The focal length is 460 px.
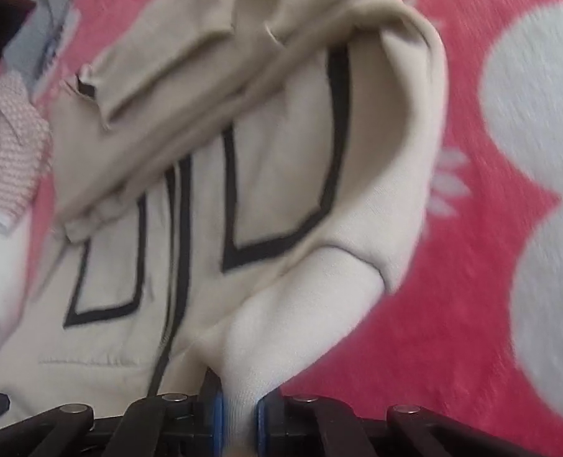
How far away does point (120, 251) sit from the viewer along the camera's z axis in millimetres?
428

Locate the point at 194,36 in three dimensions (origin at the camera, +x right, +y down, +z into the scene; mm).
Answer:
(-71, -167, 373)

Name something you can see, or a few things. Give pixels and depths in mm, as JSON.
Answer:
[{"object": "pink floral blanket", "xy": [524, 188], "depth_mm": 193}]

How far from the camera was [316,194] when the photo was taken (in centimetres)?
26.8

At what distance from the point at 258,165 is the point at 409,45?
0.429ft

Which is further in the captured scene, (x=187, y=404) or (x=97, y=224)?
(x=97, y=224)

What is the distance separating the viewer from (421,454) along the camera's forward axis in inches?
2.72

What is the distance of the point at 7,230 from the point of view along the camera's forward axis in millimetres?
571

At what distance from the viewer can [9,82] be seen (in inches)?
29.31

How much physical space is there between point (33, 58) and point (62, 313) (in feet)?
1.930

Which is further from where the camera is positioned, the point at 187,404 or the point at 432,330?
the point at 432,330

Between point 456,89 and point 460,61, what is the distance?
0.017 metres

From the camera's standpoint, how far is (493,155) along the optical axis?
0.674 feet

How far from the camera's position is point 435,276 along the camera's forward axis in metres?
0.215

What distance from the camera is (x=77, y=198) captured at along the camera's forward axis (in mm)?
437

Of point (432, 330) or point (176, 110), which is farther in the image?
point (176, 110)

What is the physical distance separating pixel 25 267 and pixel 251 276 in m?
0.451

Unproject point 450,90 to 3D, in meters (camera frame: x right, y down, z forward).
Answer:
(0.089, -0.073, 0.226)
